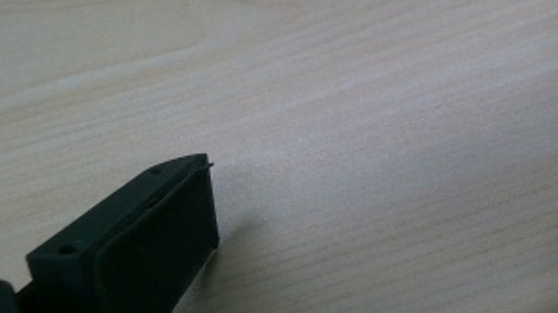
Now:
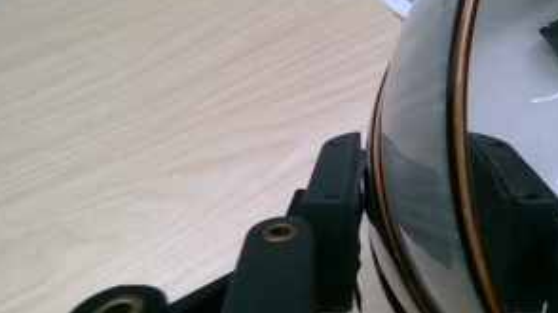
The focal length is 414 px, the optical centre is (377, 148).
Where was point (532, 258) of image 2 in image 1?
moved
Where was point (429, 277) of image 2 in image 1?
moved
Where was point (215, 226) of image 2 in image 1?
[446, 20]
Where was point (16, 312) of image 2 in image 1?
[151, 77]
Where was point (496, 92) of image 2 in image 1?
out of view
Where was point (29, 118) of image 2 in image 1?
out of view
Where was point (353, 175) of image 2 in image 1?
on the gripper
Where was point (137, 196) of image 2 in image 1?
out of view
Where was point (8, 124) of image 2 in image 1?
out of view
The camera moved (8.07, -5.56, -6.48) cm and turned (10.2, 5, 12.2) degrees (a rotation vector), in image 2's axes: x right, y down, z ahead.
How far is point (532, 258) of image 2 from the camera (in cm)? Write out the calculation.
Match in image 1: it moved, so can't triangulate
Depth by eye ≈ 7.3 cm
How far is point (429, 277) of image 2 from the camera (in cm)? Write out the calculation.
Match in image 1: it moved, so can't triangulate
Depth by eye ≈ 7.2 cm
